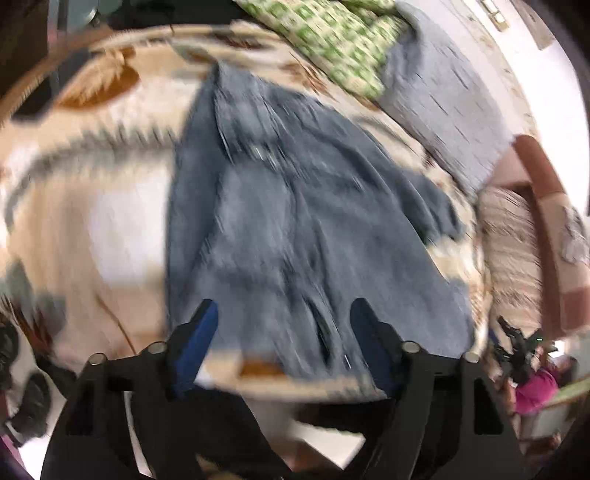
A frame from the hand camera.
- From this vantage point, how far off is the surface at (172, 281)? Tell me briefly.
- From where the picture was taken, the surface at (172, 281) is about 16 centimeters away.
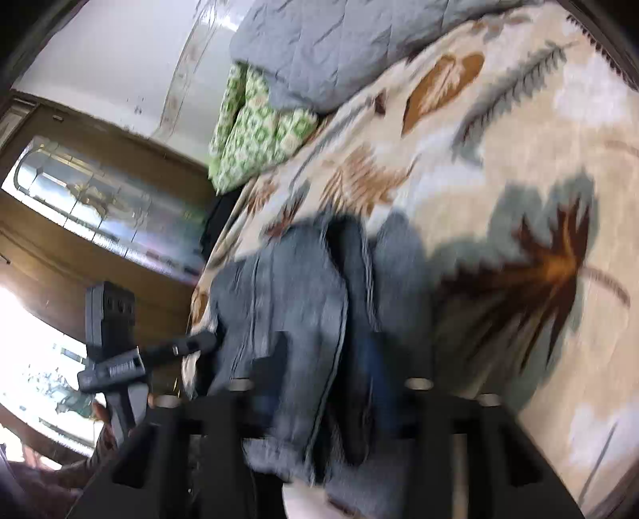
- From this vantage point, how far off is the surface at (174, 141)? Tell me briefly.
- From where the picture was taken, the surface at (174, 141) is about 94 centimeters away.
